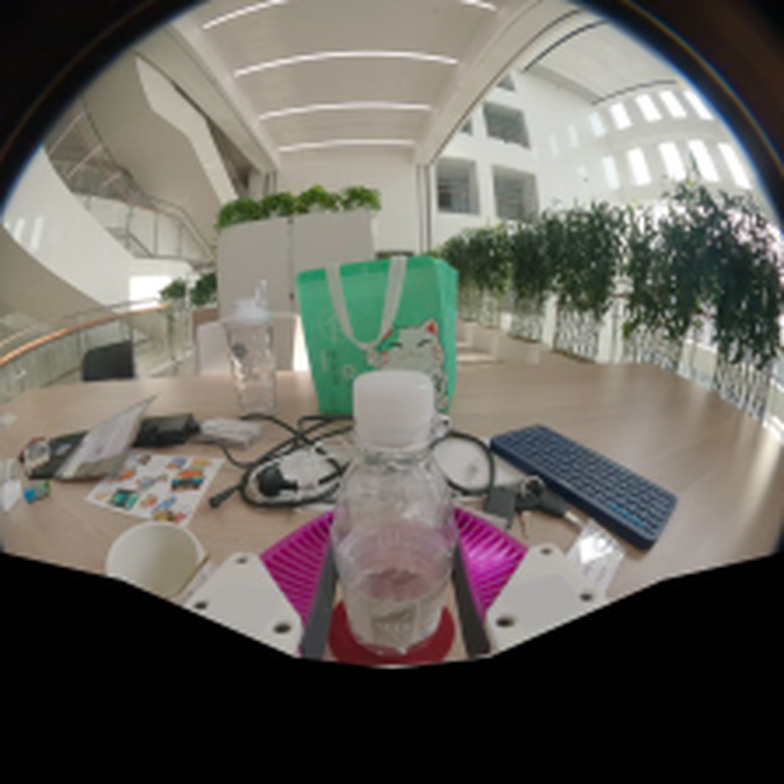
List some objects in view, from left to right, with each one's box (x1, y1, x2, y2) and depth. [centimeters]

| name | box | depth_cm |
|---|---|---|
| sticker sheet | [88, 452, 224, 525] | 28.0 |
| green plant | [158, 276, 189, 301] | 245.7 |
| green plant | [189, 273, 217, 308] | 259.3 |
| green plant | [217, 200, 262, 231] | 229.0 |
| green plant | [259, 192, 298, 220] | 239.8 |
| green tote bag | [298, 256, 458, 413] | 44.8 |
| green plant | [298, 186, 343, 214] | 243.6 |
| green plant | [340, 186, 382, 214] | 249.1 |
| green plant | [466, 224, 511, 298] | 360.0 |
| blue keyboard | [490, 427, 676, 550] | 25.0 |
| green plant | [508, 220, 556, 308] | 284.6 |
| keys | [514, 476, 584, 528] | 28.8 |
| green plant | [546, 203, 626, 322] | 203.3 |

